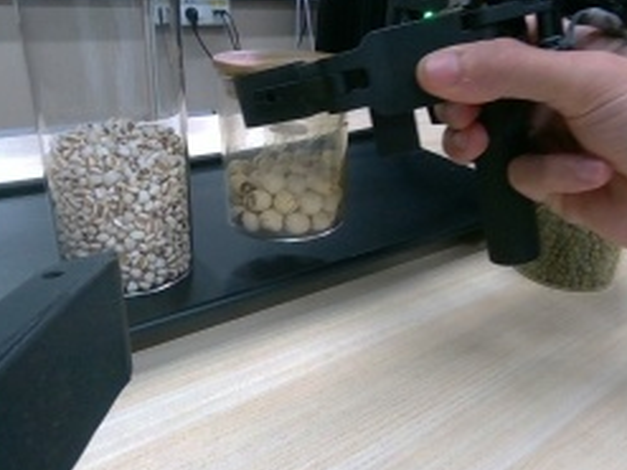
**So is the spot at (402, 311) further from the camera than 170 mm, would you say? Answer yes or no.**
yes

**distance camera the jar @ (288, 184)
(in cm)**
29.2

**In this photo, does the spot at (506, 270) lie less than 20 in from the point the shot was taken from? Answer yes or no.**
yes

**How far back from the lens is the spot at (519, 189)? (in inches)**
9.7

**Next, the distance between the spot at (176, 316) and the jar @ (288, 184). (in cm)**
9.3

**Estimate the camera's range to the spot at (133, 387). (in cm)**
21.4

